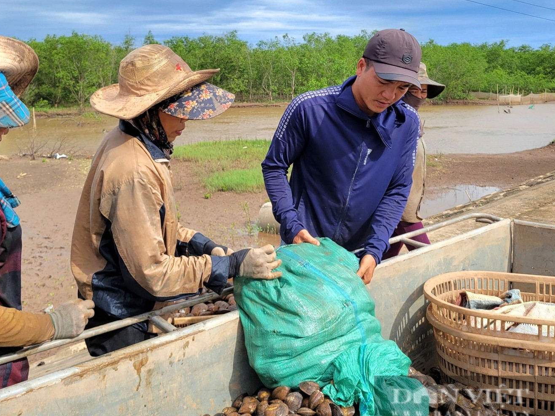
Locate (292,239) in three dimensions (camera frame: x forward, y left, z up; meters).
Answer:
(2.82, -0.07, -0.15)

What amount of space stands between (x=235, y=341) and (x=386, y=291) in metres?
0.92

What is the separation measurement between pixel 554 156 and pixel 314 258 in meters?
19.7

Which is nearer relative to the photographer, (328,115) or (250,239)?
(328,115)

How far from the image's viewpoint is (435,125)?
3192 centimetres

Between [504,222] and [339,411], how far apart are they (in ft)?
6.75

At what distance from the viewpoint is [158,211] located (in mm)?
2050

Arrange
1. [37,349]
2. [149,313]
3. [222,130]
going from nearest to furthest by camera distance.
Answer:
[37,349] → [149,313] → [222,130]

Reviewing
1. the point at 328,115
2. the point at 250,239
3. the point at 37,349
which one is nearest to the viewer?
the point at 37,349

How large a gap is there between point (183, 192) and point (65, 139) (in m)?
13.4

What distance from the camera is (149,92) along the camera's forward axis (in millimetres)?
2158

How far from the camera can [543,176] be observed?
13.9m

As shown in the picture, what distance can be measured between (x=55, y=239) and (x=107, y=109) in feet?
22.9

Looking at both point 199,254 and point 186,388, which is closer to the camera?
point 186,388

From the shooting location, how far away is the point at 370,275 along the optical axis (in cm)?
263

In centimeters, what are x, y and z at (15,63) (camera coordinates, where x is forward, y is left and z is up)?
(188, 89, 49)

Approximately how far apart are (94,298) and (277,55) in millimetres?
51583

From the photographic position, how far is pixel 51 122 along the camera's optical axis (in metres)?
33.7

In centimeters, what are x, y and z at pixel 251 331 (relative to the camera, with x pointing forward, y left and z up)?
(223, 10, -48)

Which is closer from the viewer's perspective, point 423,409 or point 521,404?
point 423,409

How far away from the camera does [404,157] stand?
3082 mm

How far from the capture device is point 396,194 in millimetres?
3109

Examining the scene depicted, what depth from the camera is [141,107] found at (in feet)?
6.79
